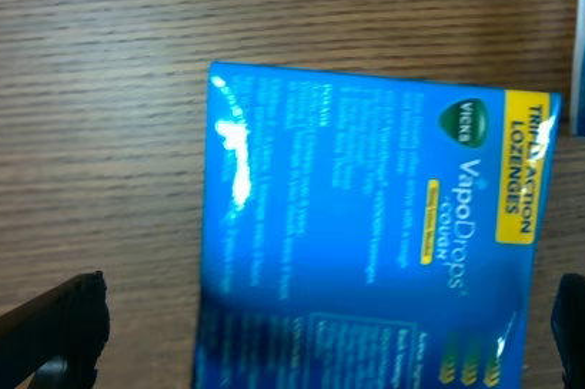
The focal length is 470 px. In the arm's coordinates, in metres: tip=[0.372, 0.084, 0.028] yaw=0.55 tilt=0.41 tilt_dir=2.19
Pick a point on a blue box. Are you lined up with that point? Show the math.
Blue box: at (378, 174)
Where the gripper would land: (330, 285)
Gap right in the picture ~ 0.010 m
Gap up in the picture ~ 0.024 m
Picture right, in the arm's axes = (cos(yaw), sin(yaw)) = (cos(0.55), sin(0.55)) = (0.853, 0.523)
Picture up, in the arm's axes = (-sin(yaw), cos(yaw)) = (-0.523, 0.853)
Move = gap right * picture right + gap up * picture up = 0.010 * (0.853, 0.523) + 0.024 * (-0.523, 0.853) = (-0.004, 0.026) m
New position = tip + move = (0.372, 0.084) + (-0.004, 0.026) = (0.368, 0.110) m
Length of the move = sqrt((-0.004)**2 + 0.026**2) = 0.026 m
Lined up (within 0.02 m)? 0.026 >= 0.02, so no
